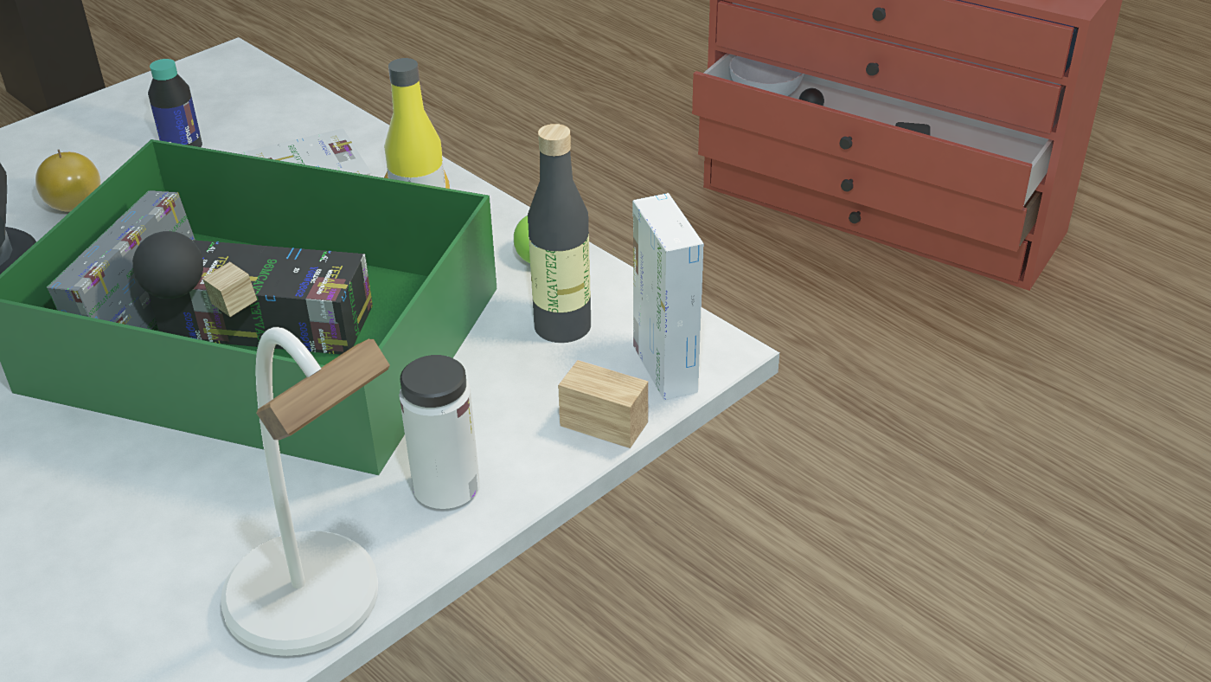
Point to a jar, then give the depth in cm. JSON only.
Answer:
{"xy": [439, 431], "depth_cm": 116.2}

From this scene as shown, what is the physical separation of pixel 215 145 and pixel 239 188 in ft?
0.826

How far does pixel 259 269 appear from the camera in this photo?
4.576 feet

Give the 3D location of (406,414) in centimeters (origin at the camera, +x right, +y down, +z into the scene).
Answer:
(-17.0, 6.3, 116.4)

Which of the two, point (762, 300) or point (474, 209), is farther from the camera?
point (762, 300)

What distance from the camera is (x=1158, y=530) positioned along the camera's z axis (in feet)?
7.974

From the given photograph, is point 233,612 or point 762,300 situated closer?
point 233,612

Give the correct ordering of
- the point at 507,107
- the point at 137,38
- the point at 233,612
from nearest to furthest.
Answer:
the point at 233,612 < the point at 507,107 < the point at 137,38

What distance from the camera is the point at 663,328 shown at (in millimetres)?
1284

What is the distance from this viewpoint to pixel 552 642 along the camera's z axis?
2.257 metres

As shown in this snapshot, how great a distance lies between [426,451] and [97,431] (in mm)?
362

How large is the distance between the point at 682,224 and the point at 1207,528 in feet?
5.262

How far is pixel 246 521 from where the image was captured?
1220mm

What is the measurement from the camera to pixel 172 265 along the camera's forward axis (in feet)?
4.321

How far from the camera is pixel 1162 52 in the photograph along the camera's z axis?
383.1cm

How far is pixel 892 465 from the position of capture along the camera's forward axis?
2568mm

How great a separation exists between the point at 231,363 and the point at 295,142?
1.806 ft

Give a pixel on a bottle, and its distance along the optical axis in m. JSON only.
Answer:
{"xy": [559, 244], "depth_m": 1.332}

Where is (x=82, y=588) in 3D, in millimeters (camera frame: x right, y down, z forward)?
(-444, 210, 1161)
